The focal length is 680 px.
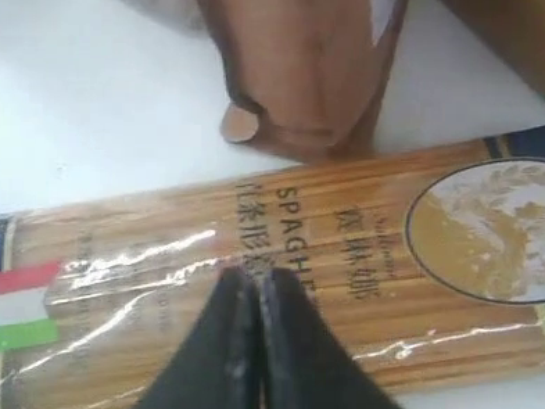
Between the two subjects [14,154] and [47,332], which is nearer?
[47,332]

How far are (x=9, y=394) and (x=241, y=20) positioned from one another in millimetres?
151

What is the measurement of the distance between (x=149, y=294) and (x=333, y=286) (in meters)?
0.07

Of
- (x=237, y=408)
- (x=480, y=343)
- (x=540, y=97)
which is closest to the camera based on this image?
(x=237, y=408)

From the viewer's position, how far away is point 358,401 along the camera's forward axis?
79 mm

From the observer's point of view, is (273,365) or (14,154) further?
(14,154)

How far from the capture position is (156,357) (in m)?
0.24

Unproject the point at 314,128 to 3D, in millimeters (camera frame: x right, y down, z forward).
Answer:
(16, -29, 261)

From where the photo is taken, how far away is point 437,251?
23.9 cm

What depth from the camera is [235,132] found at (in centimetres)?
28.6

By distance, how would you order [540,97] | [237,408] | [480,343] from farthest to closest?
1. [540,97]
2. [480,343]
3. [237,408]

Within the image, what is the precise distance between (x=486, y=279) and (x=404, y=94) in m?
0.10

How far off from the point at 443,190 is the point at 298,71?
6.9 cm

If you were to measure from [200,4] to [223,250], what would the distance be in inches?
3.53

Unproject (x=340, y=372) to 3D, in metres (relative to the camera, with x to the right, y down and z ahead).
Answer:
(0.008, 0.020, 0.085)

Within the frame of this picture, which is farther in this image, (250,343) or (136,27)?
(136,27)

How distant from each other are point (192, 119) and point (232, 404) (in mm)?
231

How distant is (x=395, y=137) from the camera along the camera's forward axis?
0.29 meters

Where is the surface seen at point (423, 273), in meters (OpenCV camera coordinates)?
(0.051, 0.023, 0.237)

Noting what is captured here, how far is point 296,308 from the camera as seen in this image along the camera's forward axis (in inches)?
4.01

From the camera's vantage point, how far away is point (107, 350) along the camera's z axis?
0.24m

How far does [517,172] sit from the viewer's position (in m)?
0.25

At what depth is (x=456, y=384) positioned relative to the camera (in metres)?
0.23
